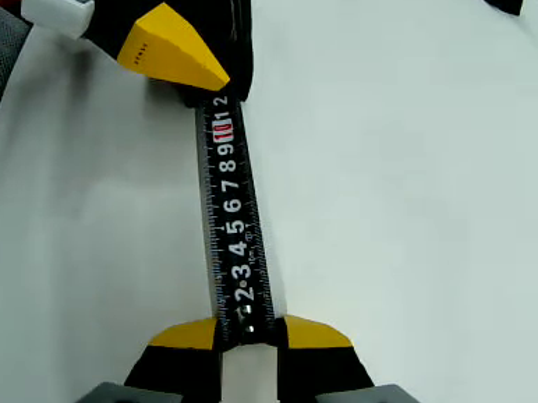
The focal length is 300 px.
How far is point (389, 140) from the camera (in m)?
0.155
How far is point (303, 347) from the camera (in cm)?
8.0
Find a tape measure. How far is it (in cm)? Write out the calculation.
Position in the image: (234, 241)
Edges: (205, 224), (258, 216)
Size in the image = √((258 − 205)² + (224 − 216)²) = 54 px
Actual size ≈ 2.2 cm
Depth = focal length × actual size / size in the image = 300 × 2.2 / 54 = 12.2 cm
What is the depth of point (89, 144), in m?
0.160
